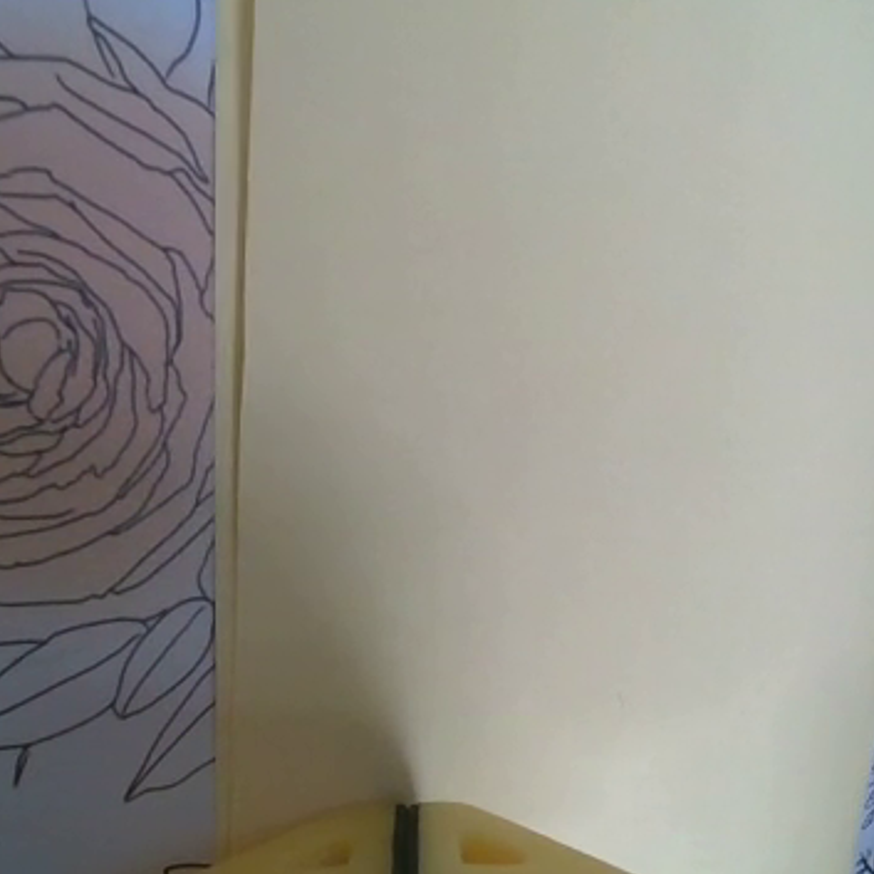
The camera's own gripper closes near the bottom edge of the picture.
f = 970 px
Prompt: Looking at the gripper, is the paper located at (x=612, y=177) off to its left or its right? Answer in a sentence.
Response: To reach the paper located at (x=612, y=177), the hand has to go right.

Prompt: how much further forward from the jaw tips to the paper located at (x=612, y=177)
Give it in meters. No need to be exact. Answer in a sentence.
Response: Ignoring sideways offset, the paper located at (x=612, y=177) is ahead of the fingertips along the approach axis by 0.03 m.

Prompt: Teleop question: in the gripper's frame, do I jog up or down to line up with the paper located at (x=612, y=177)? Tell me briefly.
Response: The gripper should go up.

